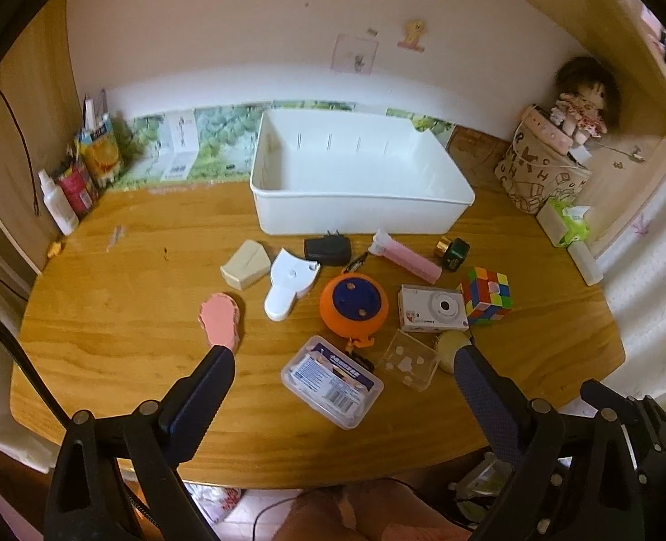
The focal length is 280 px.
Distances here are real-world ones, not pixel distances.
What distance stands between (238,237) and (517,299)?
433 millimetres

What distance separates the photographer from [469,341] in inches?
12.14

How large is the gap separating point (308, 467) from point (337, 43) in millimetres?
578

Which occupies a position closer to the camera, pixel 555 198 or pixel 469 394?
pixel 469 394

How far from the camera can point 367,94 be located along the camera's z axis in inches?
16.89

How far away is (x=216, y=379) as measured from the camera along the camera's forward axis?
0.293 feet

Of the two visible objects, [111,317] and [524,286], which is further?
[524,286]

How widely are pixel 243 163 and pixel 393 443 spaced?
19.25 inches

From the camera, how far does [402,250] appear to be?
1.186ft

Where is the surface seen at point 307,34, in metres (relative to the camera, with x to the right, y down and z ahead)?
(-0.045, -0.377, 0.325)

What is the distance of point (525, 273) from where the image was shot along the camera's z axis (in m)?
0.407

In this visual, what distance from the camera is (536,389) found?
0.289 meters

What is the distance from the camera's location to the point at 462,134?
505 mm

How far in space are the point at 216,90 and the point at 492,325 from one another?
1.915ft

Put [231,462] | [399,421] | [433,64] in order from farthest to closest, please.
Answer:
1. [433,64]
2. [399,421]
3. [231,462]

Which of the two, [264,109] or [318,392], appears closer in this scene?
[318,392]

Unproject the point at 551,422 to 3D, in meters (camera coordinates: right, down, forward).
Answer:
(0.062, 0.044, 0.052)

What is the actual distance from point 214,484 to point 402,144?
0.624m

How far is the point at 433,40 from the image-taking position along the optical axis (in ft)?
1.098

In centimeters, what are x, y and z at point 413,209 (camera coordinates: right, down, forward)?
(10.6, -8.2, 35.3)

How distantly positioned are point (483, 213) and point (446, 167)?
13.6 centimetres

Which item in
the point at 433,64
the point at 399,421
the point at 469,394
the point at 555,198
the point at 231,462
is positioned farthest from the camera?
the point at 555,198

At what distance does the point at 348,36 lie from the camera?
0.333m
